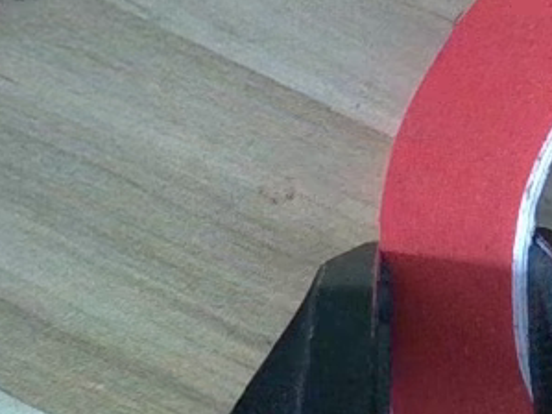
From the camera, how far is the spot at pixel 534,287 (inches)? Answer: 3.5 inches.
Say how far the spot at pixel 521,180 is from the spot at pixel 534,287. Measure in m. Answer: 0.014 meters.
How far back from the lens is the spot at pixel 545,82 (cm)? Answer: 9.1 centimeters.
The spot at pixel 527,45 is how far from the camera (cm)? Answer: 9.2 centimeters.
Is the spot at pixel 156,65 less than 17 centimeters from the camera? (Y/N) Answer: Y.
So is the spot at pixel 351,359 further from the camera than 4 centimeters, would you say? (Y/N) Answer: Y.
